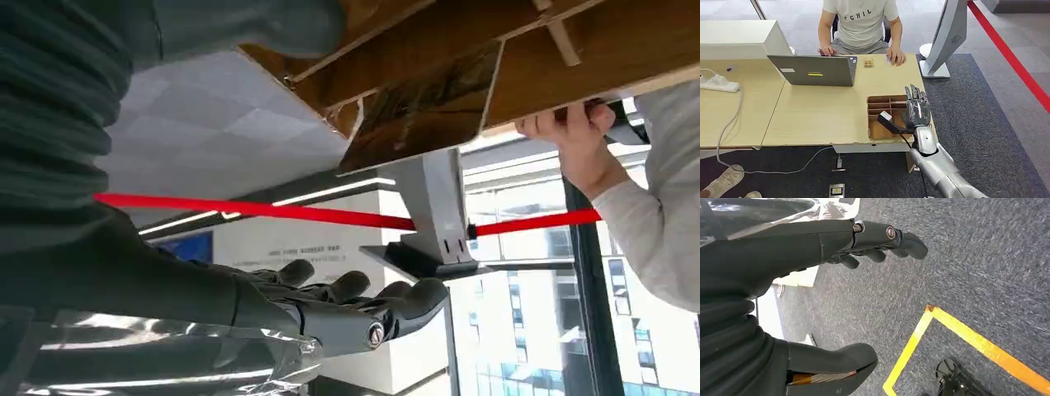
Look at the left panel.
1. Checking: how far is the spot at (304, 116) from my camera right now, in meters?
Roughly 2.304 meters from the viewpoint.
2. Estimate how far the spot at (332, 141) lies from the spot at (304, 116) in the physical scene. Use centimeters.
Approximately 51.7 centimeters.
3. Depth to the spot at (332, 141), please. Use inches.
I'd estimate 110.0 inches.
